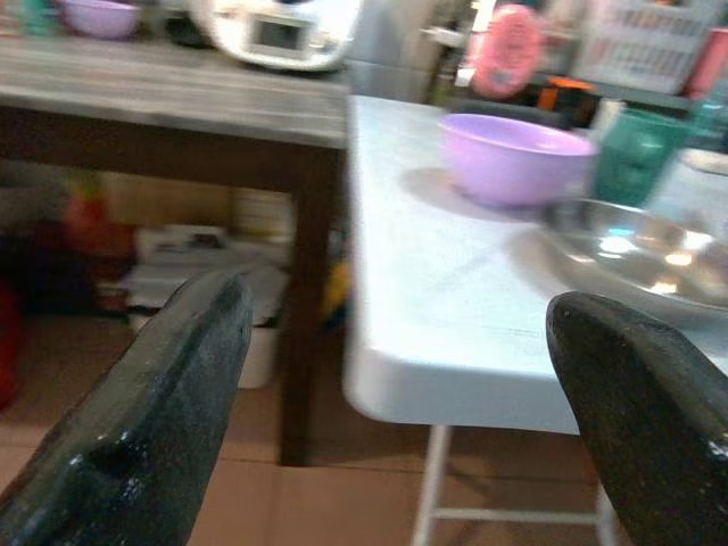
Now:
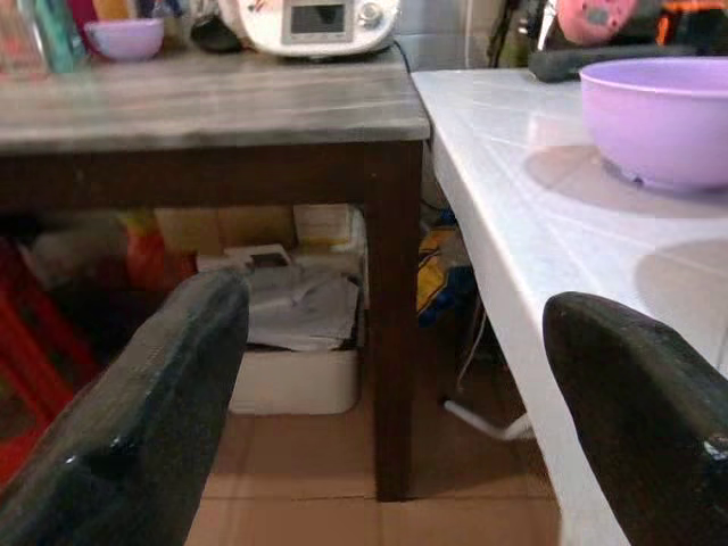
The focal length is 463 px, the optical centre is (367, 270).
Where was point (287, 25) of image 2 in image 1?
[249, 35]
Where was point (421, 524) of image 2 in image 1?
[312, 487]
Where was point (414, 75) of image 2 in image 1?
[351, 98]
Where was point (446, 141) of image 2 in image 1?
[355, 152]
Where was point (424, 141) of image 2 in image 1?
[343, 151]
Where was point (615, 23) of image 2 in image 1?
[513, 86]
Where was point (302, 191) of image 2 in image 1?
[241, 175]
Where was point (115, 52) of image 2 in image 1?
[88, 28]
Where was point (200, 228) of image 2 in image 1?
[145, 202]
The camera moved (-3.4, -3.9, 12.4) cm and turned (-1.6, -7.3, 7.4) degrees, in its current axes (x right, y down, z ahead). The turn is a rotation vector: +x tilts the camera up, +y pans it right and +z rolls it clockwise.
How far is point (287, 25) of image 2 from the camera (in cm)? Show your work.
Same point in image 1: (249, 35)
Lens distortion: small
Corrected for the turn = (249, 35) rotated by (1.6, 7.3, -7.4) degrees = (279, 39)
Shift in y = 39 - 25 = 14 px
Pixels from centre = 39 - 270 = -231 px
Depth = (focal length * move down - pixels from centre * move ahead) / shift = (463 * (-3.9) - (-231) * 12.4) / 14 = (-1805.7 - (-2864.4)) / 14 = 1058.7 / 14 = 75.6 cm
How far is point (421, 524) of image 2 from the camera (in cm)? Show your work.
Same point in image 1: (312, 487)
Lens distortion: small
Corrected for the turn = (312, 487) rotated by (1.6, 7.3, -7.4) degrees = (398, 472)
Shift in y = 472 - 524 = -52 px
Pixels from centre = 472 - 270 = 202 px
Depth = (focal length * move down - pixels from centre * move ahead) / shift = (463 * (-3.9) - 202 * 12.4) / (-52) = (-1805.7 - 2504.8) / (-52) = -4310.5 / (-52) = 82.9 cm
